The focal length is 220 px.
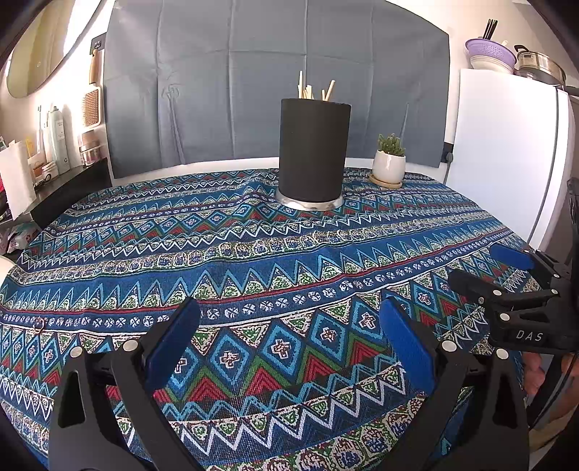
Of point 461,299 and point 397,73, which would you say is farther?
point 397,73

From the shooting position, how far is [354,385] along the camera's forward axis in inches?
4.68

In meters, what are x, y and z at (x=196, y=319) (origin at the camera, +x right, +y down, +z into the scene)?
(-0.048, 0.043, 0.104)

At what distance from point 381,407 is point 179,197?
411mm

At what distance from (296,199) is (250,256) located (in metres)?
0.14

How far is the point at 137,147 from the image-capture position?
48.9 cm

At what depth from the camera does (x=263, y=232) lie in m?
0.27

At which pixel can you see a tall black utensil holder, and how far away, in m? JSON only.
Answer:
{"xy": [313, 149], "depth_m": 0.296}

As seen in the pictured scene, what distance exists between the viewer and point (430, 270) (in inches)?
8.72

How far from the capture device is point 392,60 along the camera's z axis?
490 millimetres

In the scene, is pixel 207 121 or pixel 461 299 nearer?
pixel 461 299

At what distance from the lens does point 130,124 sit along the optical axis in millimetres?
447

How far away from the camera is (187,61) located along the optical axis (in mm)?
402

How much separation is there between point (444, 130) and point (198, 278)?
96.4 centimetres

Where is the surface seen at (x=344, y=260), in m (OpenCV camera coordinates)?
(0.060, 0.026, 0.236)

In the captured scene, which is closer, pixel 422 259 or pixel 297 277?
pixel 297 277

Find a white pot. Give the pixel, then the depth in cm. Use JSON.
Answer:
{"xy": [388, 167], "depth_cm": 44.7}

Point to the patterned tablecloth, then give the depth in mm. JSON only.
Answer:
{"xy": [254, 261], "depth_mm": 228}

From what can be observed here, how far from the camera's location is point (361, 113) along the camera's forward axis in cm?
57.8

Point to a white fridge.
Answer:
[506,153]

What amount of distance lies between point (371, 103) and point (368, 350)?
0.68 meters
